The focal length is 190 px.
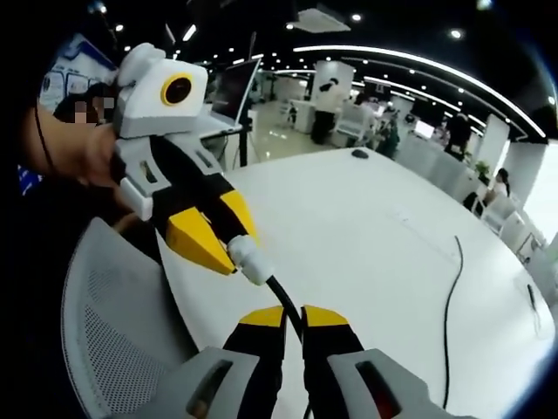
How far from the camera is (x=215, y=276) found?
0.295 metres

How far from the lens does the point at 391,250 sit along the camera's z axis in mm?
388

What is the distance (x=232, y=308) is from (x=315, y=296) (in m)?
0.137

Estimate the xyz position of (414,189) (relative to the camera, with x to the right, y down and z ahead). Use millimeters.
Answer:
(582, -124, 694)

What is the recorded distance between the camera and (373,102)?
2.703 metres

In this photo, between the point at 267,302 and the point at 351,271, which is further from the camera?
the point at 351,271

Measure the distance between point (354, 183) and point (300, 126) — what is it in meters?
3.698

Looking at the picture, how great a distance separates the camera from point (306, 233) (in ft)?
1.325

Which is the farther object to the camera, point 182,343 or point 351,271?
point 351,271

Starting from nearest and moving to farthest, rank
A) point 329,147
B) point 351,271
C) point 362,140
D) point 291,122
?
point 351,271 < point 362,140 < point 329,147 < point 291,122

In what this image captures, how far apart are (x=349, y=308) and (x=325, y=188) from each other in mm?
385

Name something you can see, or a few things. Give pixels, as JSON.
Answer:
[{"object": "cable", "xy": [283, 301]}]

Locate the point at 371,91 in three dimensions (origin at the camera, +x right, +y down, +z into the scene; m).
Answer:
(1.565, -2.322, 2.567)

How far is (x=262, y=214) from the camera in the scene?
17.33 inches

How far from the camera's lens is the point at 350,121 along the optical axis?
8.280ft

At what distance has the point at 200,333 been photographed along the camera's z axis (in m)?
0.212

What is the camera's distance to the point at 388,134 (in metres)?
2.062

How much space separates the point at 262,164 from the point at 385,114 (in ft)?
11.850
